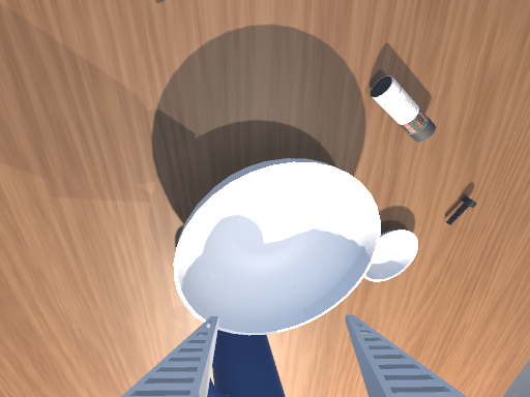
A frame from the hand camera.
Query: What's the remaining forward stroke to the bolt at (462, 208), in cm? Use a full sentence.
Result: In the pointing direction, the distance still to close between the jaws and the bolt at (462, 208) is 17.9 centimetres.
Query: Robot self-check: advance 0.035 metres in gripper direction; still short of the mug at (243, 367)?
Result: yes
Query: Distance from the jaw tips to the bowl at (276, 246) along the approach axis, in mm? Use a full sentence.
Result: For the fingertips to be even with the bowl at (276, 246), the arm must advance 131 millimetres.
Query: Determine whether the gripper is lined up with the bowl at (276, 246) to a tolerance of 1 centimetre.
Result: no
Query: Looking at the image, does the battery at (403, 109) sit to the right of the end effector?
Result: yes
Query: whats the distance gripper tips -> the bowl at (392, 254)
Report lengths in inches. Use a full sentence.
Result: Distance from the claw tips to the bowl at (392, 254) is estimated at 9.3 inches.
